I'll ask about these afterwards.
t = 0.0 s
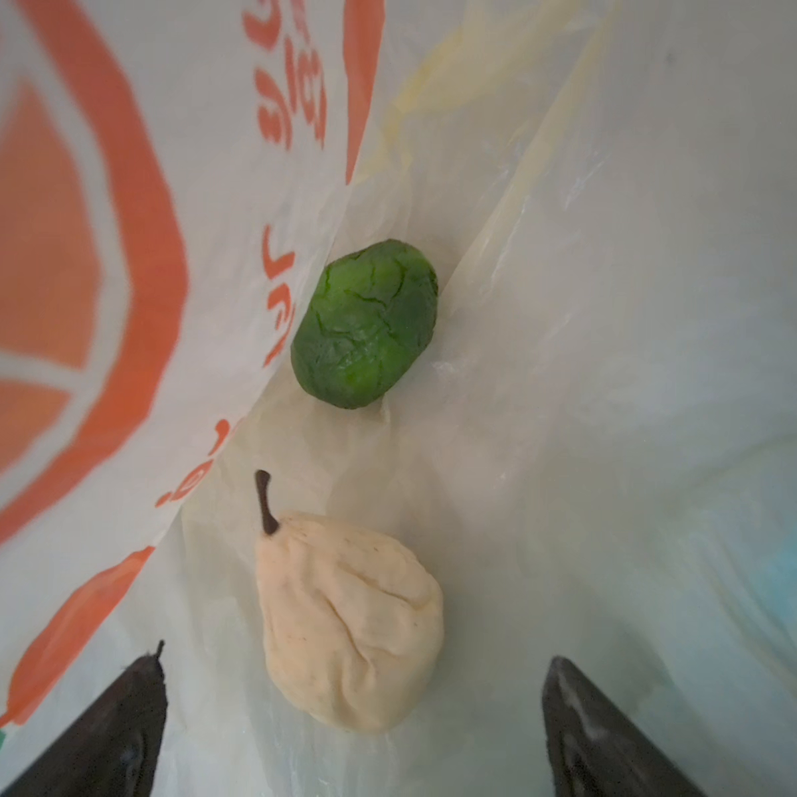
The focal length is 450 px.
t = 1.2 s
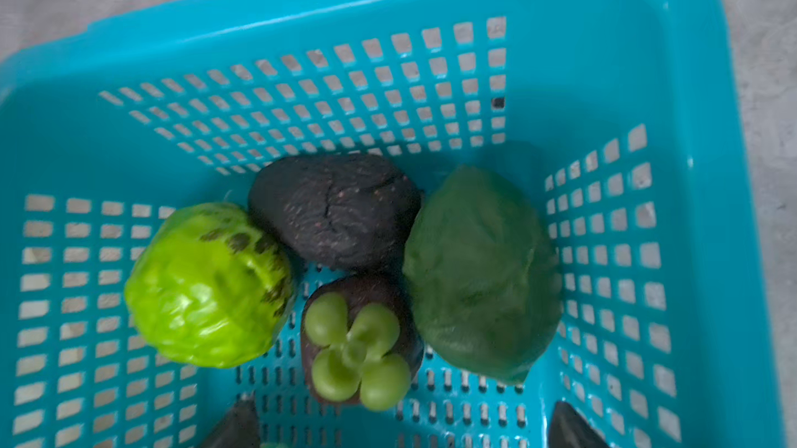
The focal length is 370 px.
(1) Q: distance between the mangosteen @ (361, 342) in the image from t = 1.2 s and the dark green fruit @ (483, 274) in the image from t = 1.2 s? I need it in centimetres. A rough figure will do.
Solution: About 6cm.
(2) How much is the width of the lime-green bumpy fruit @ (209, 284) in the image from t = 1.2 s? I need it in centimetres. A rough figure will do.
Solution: About 7cm.
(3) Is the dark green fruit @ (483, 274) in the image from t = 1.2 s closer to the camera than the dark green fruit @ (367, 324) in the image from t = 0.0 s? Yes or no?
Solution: Yes.
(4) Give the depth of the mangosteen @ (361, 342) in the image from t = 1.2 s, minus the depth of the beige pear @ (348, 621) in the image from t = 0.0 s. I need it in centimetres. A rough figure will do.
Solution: -3cm.
